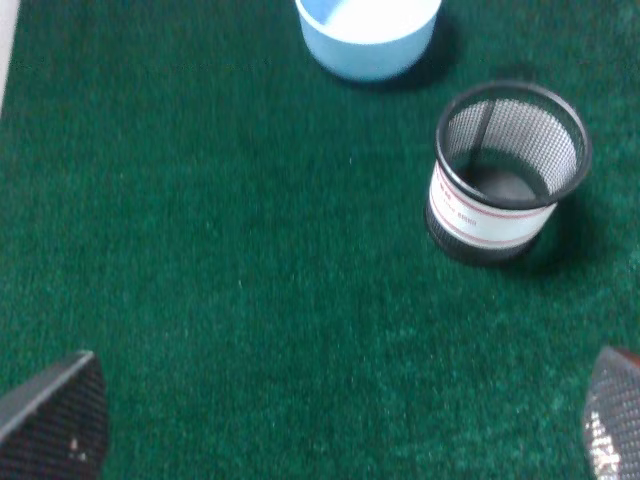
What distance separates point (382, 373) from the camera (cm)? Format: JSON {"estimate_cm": 39.4}
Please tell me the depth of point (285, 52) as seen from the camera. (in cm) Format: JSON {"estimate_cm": 50.9}
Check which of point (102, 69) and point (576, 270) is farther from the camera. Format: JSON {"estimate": "point (102, 69)"}
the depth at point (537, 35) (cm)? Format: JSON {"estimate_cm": 50.7}
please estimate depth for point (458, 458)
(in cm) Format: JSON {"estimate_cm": 37.1}
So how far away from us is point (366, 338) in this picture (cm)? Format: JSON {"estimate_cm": 40.3}
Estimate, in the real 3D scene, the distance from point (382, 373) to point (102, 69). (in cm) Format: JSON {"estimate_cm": 33.8}
